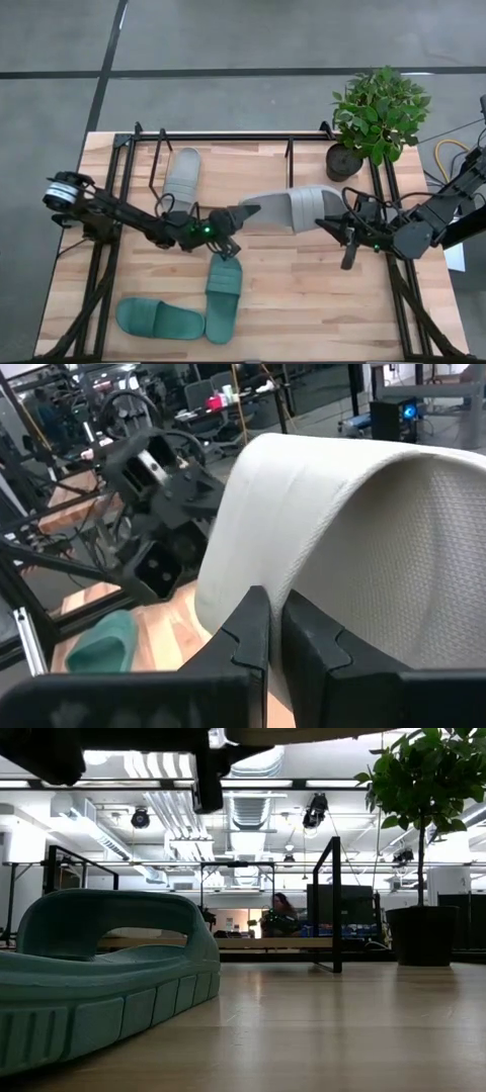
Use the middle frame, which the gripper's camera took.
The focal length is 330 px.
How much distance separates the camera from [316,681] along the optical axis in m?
0.069

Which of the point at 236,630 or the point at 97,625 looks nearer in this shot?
the point at 236,630

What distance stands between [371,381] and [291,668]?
431.2 centimetres

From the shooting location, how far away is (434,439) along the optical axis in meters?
3.265

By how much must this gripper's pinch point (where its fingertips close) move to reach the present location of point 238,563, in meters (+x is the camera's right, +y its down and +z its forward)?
(-0.014, -0.011, 0.017)

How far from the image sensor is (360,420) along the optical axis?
4.038 metres

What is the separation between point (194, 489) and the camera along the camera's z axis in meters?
0.268

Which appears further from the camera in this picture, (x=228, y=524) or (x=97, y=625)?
(x=97, y=625)

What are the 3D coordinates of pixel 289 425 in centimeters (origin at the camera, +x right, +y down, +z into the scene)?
(71.9, -188.7, 510.7)

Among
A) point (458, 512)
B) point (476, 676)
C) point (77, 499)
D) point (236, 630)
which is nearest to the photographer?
point (476, 676)

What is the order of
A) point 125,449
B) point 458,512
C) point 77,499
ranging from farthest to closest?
point 77,499, point 125,449, point 458,512

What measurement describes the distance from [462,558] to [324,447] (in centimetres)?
7.0

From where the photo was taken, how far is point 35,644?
61.2 centimetres

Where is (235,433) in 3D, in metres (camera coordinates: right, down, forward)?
(-0.111, -1.670, 4.906)

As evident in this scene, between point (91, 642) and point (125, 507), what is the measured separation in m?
0.364

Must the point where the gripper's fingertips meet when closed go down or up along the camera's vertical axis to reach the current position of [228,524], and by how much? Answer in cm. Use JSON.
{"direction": "up", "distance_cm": 2.7}

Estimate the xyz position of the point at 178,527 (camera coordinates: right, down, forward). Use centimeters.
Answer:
(-5.6, -1.7, 28.9)

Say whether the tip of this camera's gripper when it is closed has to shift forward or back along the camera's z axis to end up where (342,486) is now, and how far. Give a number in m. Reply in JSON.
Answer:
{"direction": "back", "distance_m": 0.019}

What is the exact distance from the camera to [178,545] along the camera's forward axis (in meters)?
0.298

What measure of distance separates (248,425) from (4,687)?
15.745ft

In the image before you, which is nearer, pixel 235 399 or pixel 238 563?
pixel 238 563

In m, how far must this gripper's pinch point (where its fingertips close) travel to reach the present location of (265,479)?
0.044

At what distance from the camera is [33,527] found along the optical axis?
1565 millimetres

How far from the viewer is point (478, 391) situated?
2.776m

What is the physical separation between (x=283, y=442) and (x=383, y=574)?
73 millimetres

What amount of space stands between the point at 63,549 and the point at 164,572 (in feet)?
5.114

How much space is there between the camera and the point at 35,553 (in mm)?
608
